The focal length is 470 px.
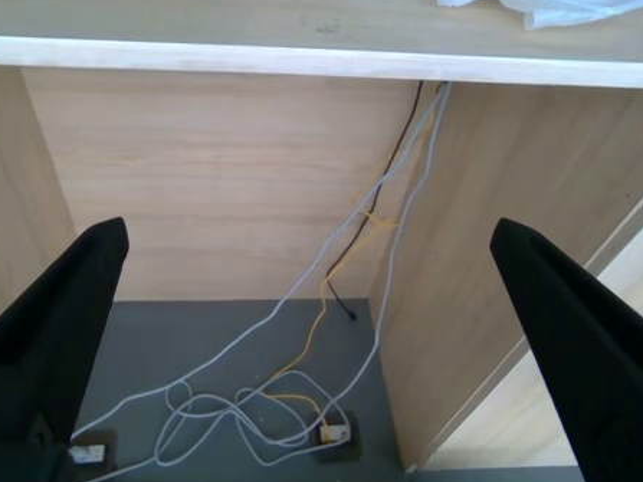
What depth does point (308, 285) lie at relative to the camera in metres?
1.287

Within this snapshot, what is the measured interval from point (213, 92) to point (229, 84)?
0.111ft

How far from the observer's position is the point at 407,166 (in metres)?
1.018

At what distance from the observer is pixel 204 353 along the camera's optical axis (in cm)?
117.6

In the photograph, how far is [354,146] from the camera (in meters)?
0.982

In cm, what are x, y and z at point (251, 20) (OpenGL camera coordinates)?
(-5.0, 15.5, -33.2)

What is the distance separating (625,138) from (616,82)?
0.160m

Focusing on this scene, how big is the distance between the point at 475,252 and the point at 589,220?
23.9 cm

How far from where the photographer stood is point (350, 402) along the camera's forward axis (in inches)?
45.88

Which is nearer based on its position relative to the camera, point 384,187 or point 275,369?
point 384,187

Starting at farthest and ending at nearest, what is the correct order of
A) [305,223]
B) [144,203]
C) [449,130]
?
[305,223] > [144,203] > [449,130]

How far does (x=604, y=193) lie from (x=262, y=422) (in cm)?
86.0

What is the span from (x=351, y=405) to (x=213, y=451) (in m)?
0.347

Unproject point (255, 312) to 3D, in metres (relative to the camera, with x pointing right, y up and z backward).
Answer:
(-0.182, -0.197, -1.267)

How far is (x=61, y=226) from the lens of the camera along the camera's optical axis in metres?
0.956

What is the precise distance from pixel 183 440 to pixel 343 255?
1.919 feet

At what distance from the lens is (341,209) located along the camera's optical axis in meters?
1.105

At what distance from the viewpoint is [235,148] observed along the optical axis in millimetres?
950

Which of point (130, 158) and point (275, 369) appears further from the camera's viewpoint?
point (275, 369)

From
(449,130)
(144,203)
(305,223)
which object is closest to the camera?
(449,130)

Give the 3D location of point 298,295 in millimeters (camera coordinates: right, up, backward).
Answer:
(-67, -154, -1312)

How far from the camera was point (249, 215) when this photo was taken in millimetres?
1081

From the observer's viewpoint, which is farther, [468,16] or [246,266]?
[246,266]
